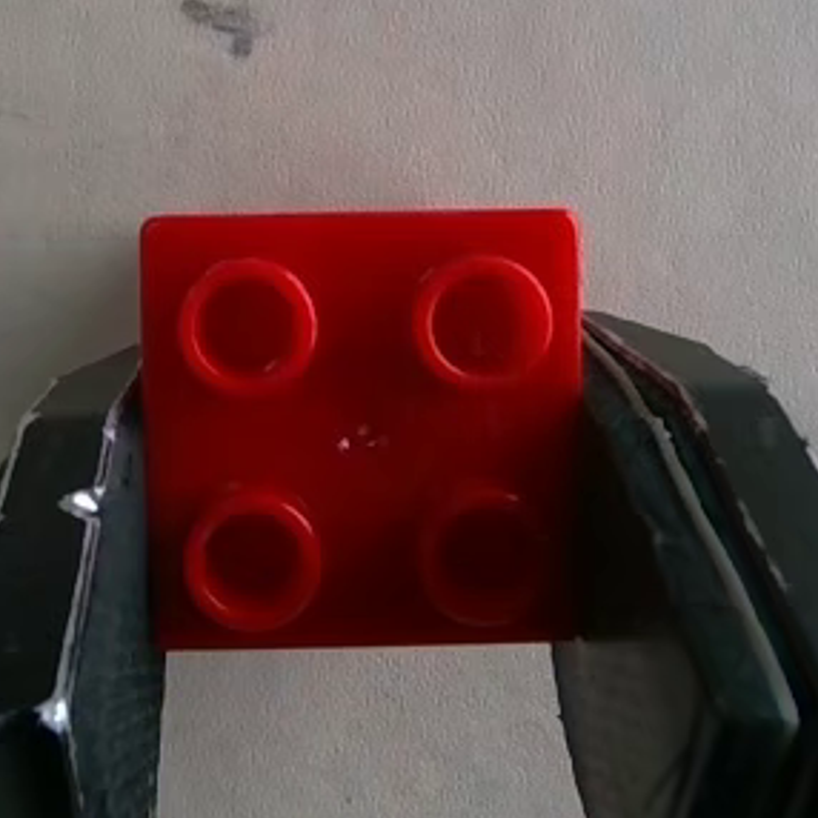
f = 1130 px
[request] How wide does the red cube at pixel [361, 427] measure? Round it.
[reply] ~0.03 m
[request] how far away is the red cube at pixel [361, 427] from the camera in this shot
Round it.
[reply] ~0.08 m
